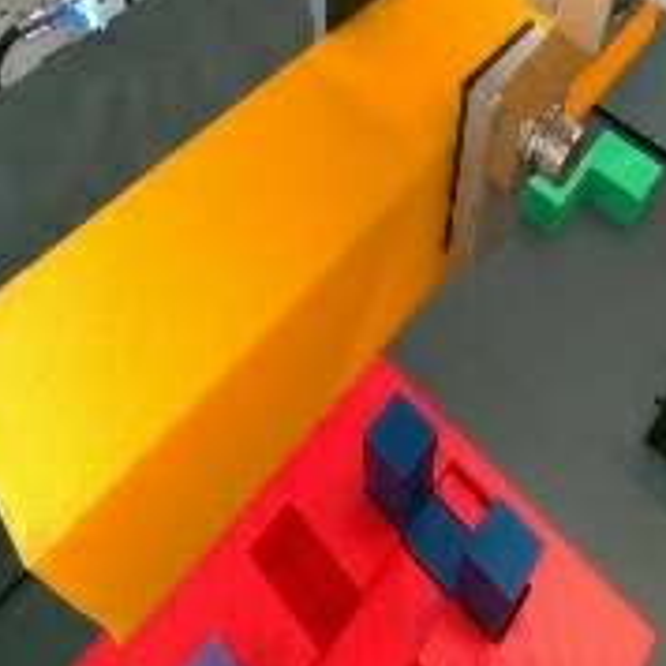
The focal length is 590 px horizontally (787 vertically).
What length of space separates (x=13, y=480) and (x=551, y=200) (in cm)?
48.5

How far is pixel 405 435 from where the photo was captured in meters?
0.324

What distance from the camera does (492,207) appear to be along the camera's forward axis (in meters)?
0.134

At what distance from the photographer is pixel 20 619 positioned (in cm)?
40.7

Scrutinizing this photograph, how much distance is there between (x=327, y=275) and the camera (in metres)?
0.115

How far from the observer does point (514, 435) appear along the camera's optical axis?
43.8cm

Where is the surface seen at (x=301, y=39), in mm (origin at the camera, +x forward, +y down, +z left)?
(497, -190, 27)

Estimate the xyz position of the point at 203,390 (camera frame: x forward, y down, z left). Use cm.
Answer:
(10.3, 0.7, 2.2)

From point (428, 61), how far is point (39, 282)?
0.093 meters

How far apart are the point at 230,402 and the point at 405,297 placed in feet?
0.180

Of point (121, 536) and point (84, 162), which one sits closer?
point (121, 536)

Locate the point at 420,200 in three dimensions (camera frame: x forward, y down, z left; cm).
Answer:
(12.9, -2.2, -2.0)

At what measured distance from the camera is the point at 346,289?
12.3cm

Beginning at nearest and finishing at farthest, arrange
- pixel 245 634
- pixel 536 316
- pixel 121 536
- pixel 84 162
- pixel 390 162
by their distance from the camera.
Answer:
pixel 121 536, pixel 390 162, pixel 245 634, pixel 84 162, pixel 536 316

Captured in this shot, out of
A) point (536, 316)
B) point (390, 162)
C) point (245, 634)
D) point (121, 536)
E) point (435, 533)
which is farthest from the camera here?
point (536, 316)

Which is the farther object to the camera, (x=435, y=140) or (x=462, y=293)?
(x=462, y=293)

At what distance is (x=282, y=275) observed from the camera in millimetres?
113

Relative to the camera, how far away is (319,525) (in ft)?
1.187

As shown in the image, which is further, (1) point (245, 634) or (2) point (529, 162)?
(1) point (245, 634)

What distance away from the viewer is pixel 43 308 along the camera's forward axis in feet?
0.361

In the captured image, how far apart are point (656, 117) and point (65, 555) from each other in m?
0.620

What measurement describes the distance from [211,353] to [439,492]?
0.295 metres

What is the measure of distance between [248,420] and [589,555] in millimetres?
352
